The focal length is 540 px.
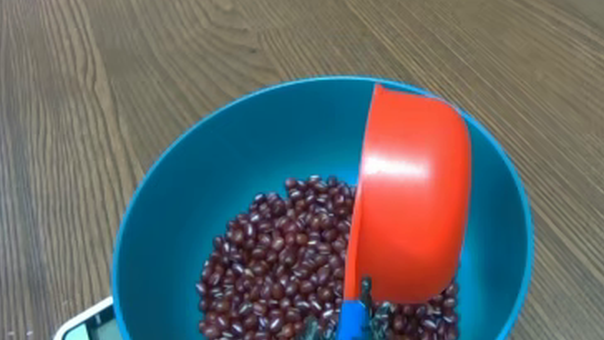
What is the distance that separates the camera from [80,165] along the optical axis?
1.320 feet

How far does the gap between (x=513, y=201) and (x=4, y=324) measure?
29.3 cm

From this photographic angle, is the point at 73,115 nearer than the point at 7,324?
No

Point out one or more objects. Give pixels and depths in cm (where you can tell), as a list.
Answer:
- bowl (155, 228): 24.8 cm
- scoop (414, 193)

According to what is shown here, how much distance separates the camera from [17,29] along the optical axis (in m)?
0.525

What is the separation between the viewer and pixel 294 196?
0.292 meters

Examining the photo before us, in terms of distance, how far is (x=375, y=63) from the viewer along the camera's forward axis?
0.426m

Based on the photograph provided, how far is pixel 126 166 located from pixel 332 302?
0.214m

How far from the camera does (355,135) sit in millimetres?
281

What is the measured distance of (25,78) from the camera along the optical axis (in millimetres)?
476

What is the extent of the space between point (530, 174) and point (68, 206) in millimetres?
307

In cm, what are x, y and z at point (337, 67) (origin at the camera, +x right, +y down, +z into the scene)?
(3.0, -8.2, 42.9)

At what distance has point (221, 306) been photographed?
0.835 feet

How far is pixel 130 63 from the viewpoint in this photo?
46.8cm

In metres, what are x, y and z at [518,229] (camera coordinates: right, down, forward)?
(0.086, 0.024, 0.205)

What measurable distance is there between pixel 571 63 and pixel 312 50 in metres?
0.206

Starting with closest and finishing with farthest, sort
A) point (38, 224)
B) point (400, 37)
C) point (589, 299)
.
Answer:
point (589, 299)
point (38, 224)
point (400, 37)

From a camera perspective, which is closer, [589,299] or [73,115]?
[589,299]
